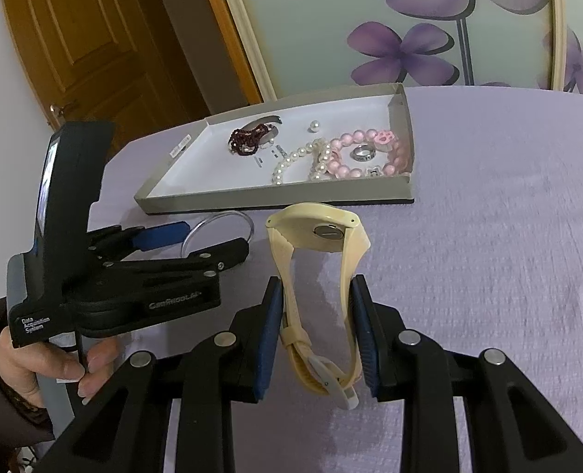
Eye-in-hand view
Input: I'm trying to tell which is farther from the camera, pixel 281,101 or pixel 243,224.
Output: Pixel 281,101
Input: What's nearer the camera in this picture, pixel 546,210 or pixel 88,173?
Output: Pixel 88,173
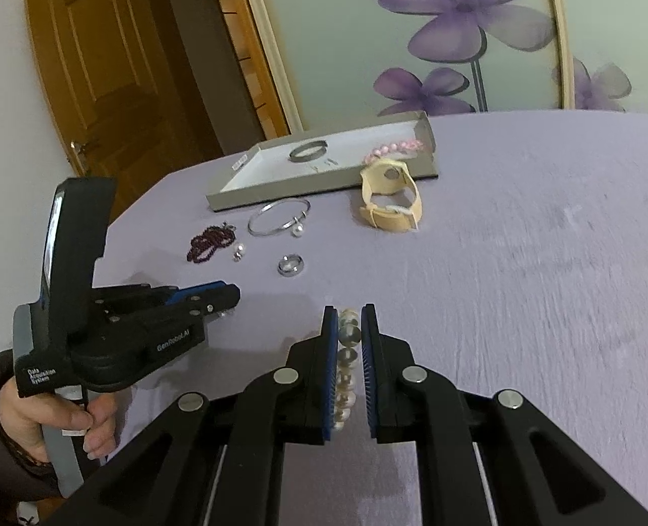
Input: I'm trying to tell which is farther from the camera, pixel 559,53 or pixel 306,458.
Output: Pixel 559,53
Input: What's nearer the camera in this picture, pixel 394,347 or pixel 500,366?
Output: Pixel 394,347
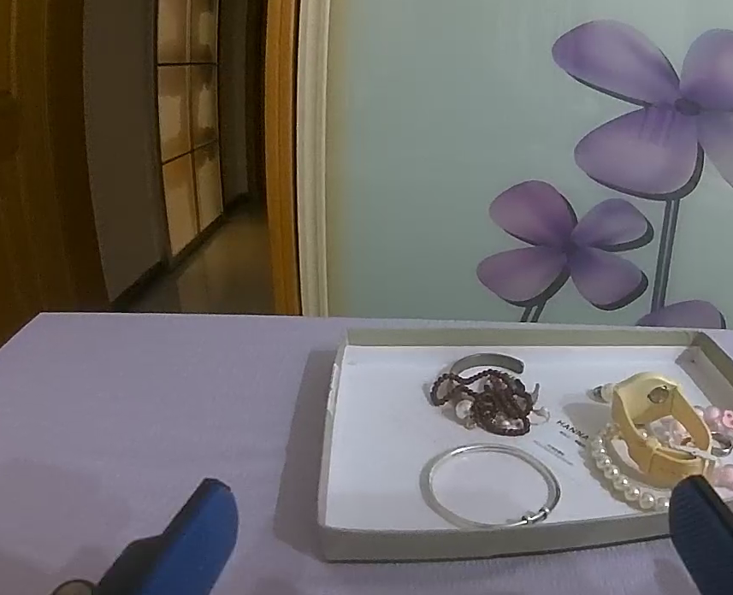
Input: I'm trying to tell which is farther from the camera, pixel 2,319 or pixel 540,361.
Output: Pixel 2,319
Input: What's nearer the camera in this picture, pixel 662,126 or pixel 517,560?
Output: Pixel 517,560
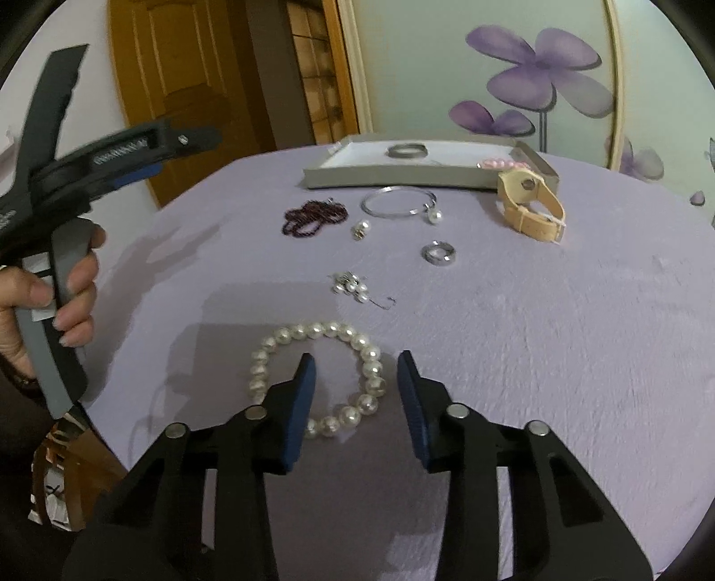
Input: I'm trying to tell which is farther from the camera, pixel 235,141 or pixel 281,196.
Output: Pixel 235,141
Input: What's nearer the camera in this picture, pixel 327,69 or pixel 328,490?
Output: Pixel 328,490
